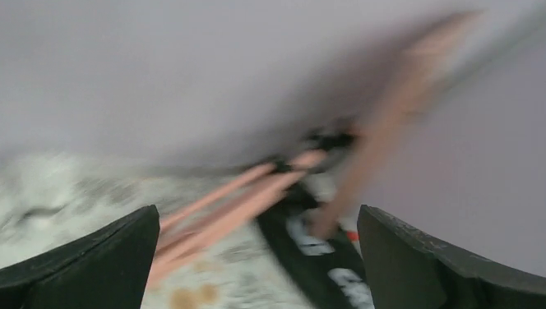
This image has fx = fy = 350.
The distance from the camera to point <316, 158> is 56.1 cm.
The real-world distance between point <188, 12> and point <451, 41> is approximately 34.0 cm.
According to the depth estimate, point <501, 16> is 59.3 cm from the camera.
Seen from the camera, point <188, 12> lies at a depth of 31.4 cm.
